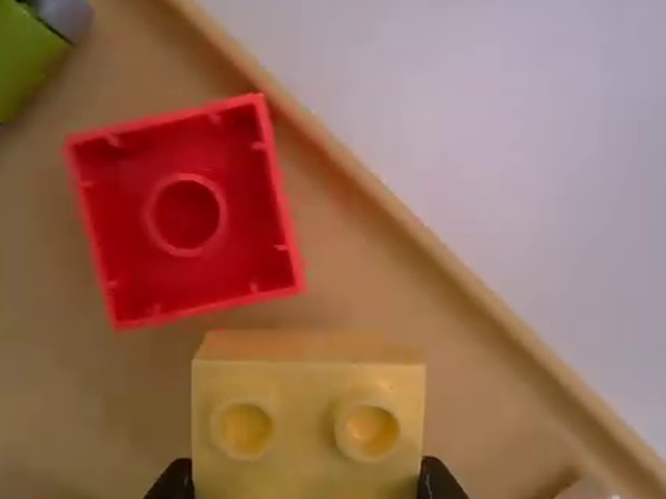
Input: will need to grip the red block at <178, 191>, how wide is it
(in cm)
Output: Roughly 3.1 centimeters.
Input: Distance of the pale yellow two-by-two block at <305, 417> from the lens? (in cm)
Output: Roughly 8.4 centimeters.
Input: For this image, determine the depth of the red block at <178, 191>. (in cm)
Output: Roughly 10.1 centimeters.
